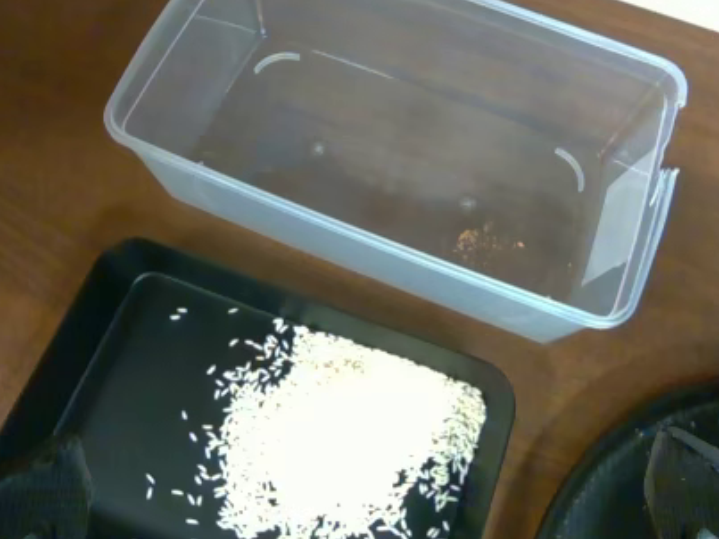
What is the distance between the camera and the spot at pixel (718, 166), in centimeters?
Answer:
It's 44.7 cm away.
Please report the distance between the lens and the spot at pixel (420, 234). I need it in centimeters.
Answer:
That's 41.8 cm.
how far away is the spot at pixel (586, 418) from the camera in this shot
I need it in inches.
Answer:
It's about 14.9 in away.
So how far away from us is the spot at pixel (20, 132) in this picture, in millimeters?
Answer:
That's 442 mm.
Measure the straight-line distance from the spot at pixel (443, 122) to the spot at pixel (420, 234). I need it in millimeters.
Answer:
The distance is about 97 mm.
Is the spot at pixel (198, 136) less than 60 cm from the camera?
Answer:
yep
